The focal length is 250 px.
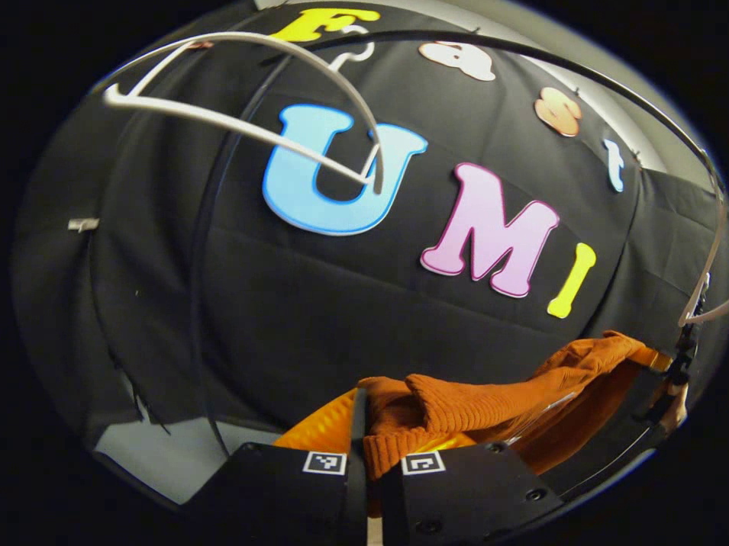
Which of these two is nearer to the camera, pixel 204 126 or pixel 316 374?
pixel 204 126

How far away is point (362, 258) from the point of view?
508 millimetres

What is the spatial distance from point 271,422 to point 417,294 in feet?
2.611

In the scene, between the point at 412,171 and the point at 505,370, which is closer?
the point at 412,171

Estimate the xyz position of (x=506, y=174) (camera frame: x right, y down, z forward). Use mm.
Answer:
(346, -279, 481)

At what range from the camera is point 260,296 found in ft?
1.713

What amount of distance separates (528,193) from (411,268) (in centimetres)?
39.1

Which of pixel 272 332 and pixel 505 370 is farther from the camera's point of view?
pixel 505 370

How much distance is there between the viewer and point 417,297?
21.53 inches

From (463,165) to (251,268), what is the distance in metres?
0.537

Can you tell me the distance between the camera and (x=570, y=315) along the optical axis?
2.064 ft

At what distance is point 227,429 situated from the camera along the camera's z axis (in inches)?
29.88

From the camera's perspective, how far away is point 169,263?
47.0 centimetres

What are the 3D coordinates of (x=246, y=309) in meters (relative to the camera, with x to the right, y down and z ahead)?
(-0.284, 0.099, 0.531)

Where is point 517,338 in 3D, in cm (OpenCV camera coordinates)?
(47.4, 22.9, 62.4)

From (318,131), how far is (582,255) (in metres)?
0.845

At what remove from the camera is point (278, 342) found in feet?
1.853

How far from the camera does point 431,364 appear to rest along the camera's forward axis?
61.4cm

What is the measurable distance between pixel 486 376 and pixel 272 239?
768 mm

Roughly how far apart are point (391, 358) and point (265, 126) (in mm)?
702

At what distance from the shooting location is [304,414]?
66.8 cm
